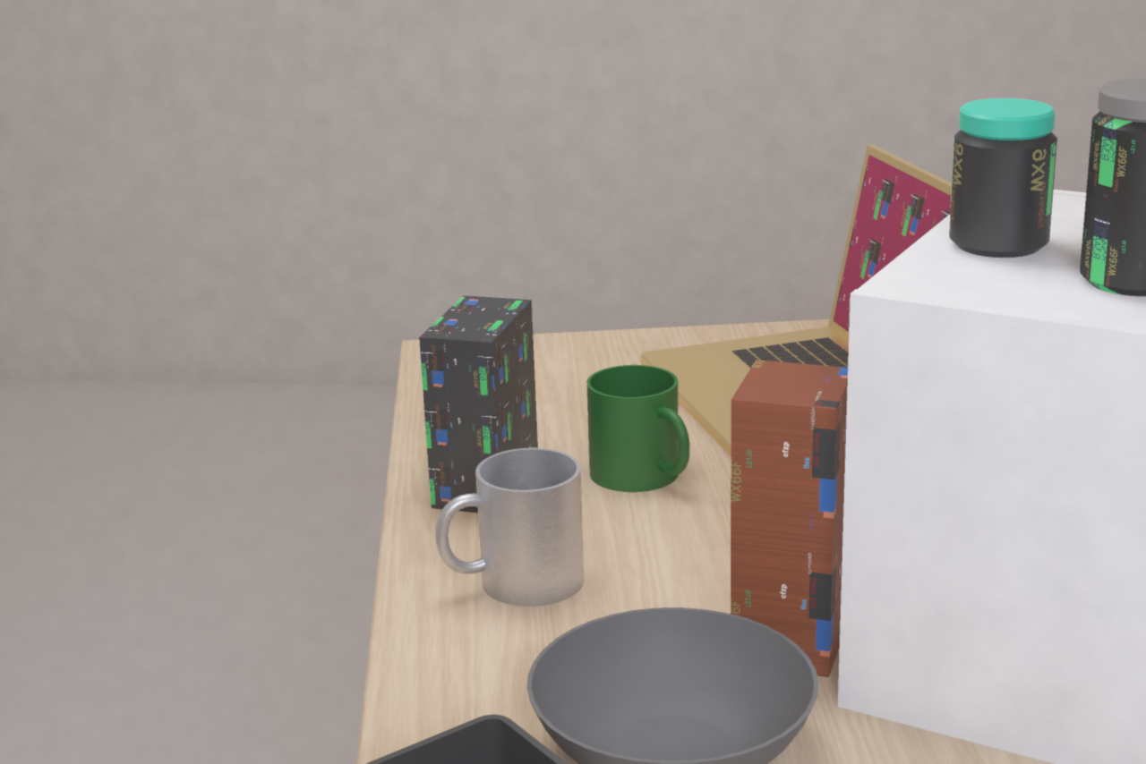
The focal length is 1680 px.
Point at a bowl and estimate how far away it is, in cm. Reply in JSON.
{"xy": [672, 689], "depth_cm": 116.6}
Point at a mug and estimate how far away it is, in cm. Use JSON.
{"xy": [524, 527], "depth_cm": 128.0}
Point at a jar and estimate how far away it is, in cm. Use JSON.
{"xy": [1003, 177], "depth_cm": 108.3}
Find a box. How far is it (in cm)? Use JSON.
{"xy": [476, 390], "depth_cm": 141.7}
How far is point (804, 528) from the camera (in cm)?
115.9
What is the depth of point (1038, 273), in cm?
107.7
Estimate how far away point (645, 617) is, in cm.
117.8
